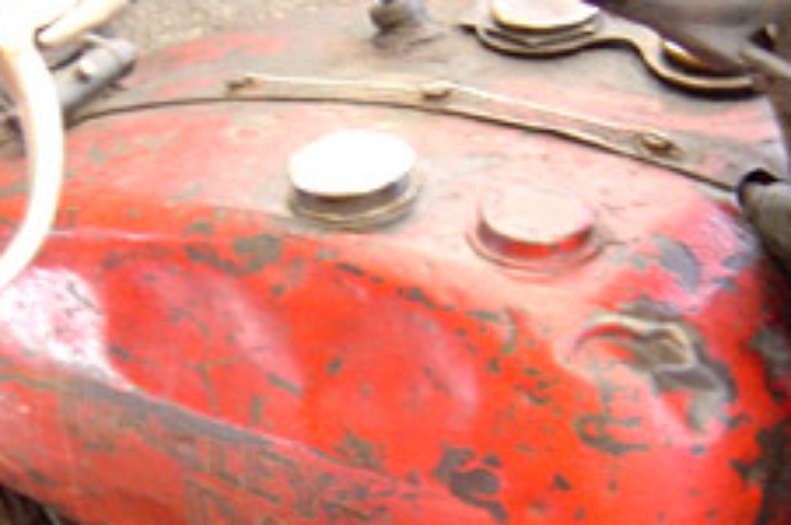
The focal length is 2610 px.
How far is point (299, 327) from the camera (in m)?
1.164
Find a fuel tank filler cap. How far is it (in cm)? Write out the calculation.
Location: (351, 180)
Edges: (288, 187), (418, 169)
Span in pixels = √((418 - 288)² + (187 - 169)²) = 131 px
True span ≈ 5.9 cm
Distance from the camera = focal length × true span / span in pixels = 2610 × 5.9 / 131 = 117.5 cm
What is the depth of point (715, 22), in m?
1.039
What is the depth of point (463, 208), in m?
1.186
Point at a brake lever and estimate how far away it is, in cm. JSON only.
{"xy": [12, 36], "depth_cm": 95.1}
